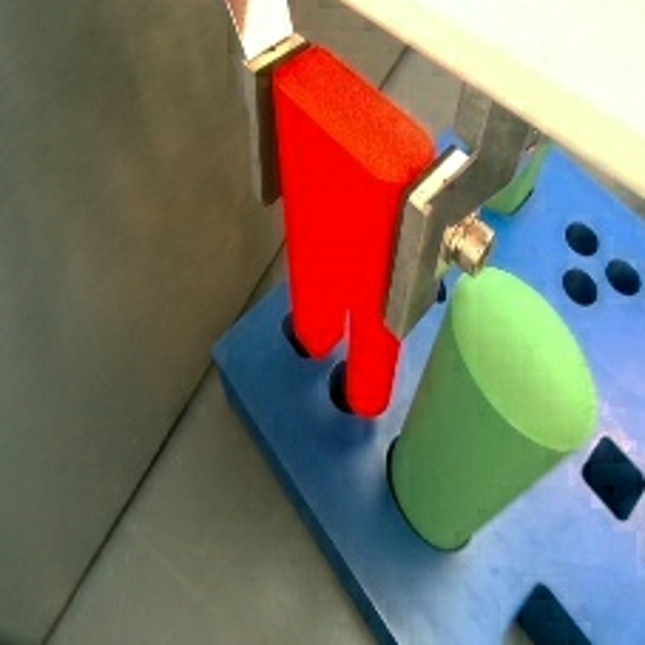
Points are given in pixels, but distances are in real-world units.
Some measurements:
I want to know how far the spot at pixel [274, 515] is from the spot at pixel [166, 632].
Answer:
6.8 cm.
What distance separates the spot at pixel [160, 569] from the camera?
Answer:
22.9 cm.
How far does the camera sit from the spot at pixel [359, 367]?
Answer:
17.2 cm.
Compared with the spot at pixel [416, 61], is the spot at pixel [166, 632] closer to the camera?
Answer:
Yes.
